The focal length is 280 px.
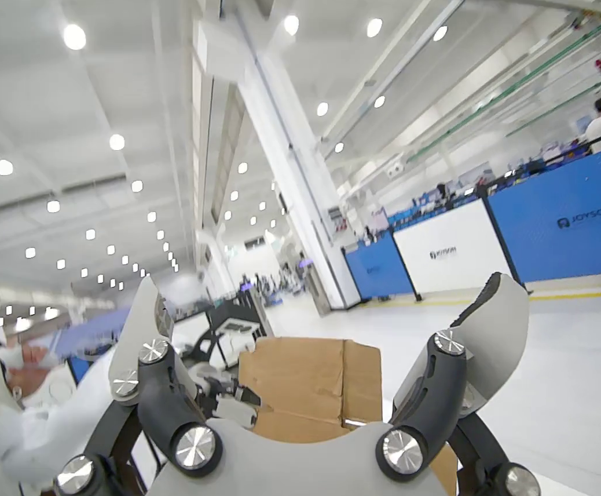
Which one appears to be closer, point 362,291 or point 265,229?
point 362,291

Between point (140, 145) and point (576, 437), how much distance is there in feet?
17.437

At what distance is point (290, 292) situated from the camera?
567.6 cm

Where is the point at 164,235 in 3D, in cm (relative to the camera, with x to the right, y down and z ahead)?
(-311.1, -23.6, 663.6)

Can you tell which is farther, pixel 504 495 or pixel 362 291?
pixel 362 291

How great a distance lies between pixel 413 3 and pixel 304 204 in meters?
3.175

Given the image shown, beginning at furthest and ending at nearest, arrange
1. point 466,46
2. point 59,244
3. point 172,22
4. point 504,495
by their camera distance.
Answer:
point 59,244 > point 466,46 > point 172,22 > point 504,495

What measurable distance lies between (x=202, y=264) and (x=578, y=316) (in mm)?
6280

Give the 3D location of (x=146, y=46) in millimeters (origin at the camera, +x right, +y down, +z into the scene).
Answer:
(-1680, -2174, 3176)

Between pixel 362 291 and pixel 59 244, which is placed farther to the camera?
pixel 59 244

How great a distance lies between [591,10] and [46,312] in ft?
32.137

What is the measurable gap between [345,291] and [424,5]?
153.00 inches

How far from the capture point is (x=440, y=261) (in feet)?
10.625

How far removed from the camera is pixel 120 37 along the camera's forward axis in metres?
2.979

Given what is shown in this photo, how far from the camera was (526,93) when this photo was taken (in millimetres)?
3965

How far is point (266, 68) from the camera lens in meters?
3.175

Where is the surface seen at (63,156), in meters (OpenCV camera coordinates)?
(-3.118, -1.191, 3.858)

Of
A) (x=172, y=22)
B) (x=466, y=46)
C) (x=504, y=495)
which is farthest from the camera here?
(x=466, y=46)

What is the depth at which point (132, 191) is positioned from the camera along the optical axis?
5.007 metres

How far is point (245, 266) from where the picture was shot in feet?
18.849

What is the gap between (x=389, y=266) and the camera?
390.6 centimetres

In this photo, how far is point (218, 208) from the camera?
5.911 meters

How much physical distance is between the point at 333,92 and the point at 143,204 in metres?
3.923
